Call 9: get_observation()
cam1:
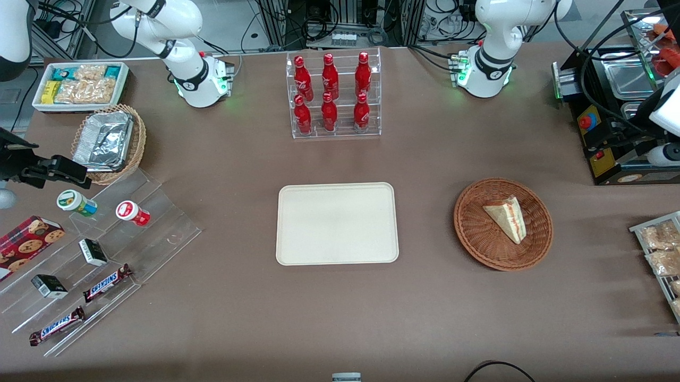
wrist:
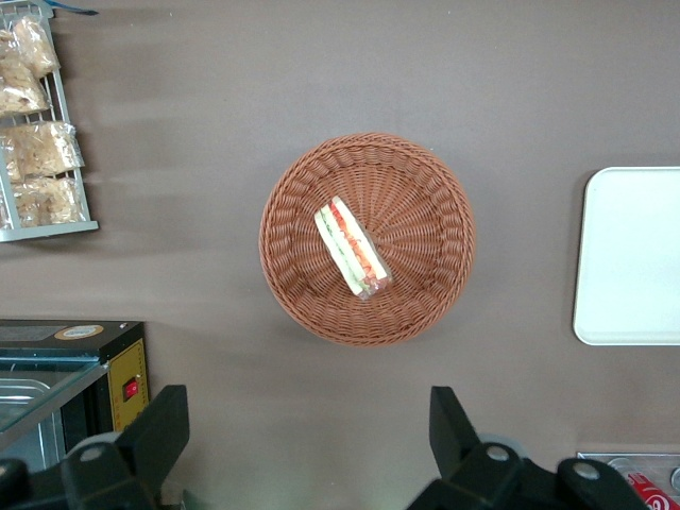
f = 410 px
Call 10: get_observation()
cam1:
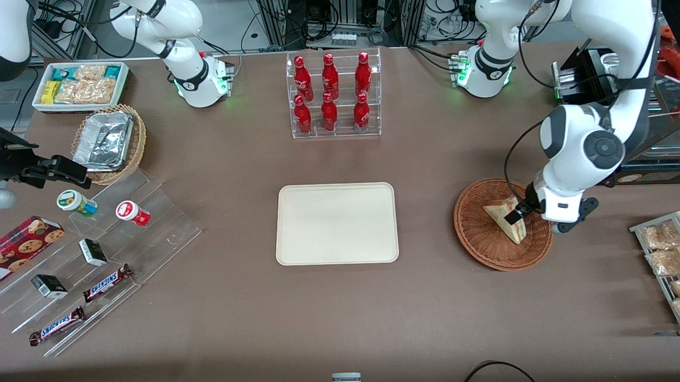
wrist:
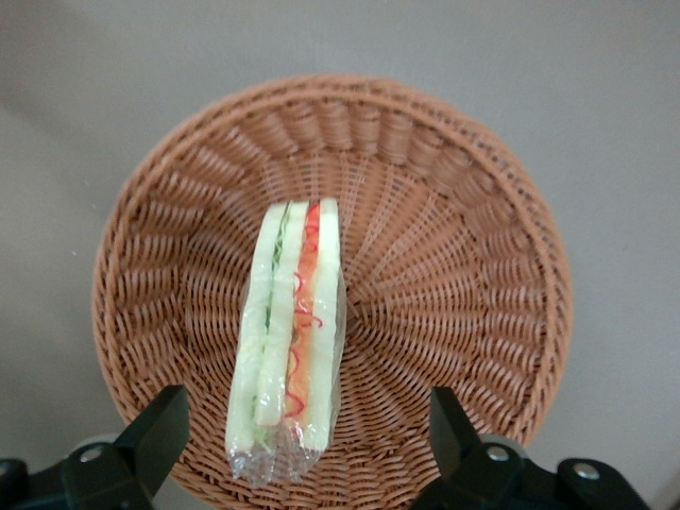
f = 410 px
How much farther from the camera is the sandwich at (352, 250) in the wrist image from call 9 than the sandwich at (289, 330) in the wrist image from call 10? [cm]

31.1 cm

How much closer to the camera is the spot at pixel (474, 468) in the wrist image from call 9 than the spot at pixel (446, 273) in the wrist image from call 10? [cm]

18.6 cm

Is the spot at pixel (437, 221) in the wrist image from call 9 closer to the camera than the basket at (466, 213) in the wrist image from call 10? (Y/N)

N

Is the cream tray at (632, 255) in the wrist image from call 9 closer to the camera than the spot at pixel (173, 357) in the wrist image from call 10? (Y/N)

N

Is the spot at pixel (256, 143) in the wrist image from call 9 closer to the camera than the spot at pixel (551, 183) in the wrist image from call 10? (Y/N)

N

